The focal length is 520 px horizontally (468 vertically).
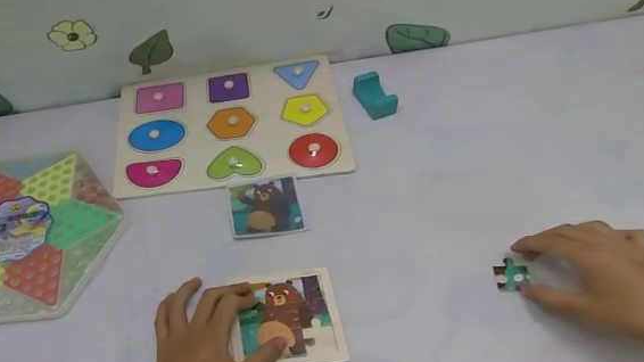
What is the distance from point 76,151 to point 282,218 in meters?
0.300

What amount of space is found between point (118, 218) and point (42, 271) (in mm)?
112

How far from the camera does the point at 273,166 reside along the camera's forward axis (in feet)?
2.099

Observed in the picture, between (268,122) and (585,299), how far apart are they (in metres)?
0.395

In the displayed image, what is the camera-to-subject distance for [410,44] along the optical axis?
759 mm

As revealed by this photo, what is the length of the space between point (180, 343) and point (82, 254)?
0.182 metres

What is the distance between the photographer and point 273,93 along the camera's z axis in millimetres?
714

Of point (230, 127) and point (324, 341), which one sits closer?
point (324, 341)

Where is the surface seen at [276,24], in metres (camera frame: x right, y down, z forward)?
(-0.060, -0.218, 0.683)

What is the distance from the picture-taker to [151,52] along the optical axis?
2.218 ft

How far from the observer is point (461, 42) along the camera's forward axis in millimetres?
777

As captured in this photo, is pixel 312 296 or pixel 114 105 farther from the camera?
pixel 114 105

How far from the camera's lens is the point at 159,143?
26.15 inches

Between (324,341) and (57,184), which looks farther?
(57,184)

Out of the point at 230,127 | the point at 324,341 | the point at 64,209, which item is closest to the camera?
the point at 324,341

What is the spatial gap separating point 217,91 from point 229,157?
0.435 ft

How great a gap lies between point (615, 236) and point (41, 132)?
2.189 ft

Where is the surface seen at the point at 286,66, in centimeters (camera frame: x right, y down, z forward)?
(-5.1, -17.6, 74.8)

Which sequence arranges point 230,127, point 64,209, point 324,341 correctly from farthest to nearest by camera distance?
point 230,127 → point 64,209 → point 324,341

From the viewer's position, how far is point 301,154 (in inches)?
25.61

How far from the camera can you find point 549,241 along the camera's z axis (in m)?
0.525

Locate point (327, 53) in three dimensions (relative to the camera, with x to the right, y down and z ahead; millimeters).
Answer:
(3, -192, 751)

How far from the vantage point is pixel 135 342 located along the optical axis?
500 millimetres
